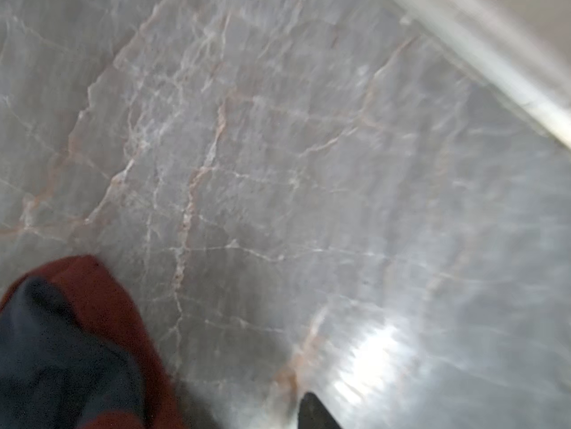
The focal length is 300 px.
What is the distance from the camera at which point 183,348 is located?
3.70 inches

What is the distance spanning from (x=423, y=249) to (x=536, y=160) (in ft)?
0.143

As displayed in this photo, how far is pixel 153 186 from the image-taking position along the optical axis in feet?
0.303

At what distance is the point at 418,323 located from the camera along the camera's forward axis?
10.9 cm

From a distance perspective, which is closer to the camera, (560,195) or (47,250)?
(47,250)

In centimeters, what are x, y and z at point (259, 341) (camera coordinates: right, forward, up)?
(-1.0, 9.9, -4.0)

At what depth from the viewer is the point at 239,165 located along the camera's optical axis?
0.098 metres

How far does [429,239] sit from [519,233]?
2.8 centimetres

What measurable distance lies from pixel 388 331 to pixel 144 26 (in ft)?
0.402

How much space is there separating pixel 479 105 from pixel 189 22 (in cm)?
9.5

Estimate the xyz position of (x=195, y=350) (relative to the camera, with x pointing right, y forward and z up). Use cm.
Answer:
(-3.1, 9.5, -4.3)

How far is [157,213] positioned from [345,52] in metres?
0.077

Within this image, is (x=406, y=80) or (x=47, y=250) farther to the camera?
(x=406, y=80)

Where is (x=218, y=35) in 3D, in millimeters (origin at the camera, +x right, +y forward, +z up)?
(-22, 97, 53)

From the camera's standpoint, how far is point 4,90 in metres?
0.083

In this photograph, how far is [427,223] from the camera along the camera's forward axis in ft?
0.359

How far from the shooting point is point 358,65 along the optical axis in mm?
105

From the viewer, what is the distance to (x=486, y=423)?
0.372ft

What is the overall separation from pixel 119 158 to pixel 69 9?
4.7cm

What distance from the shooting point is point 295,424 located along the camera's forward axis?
10.1 centimetres

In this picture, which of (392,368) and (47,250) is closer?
(47,250)
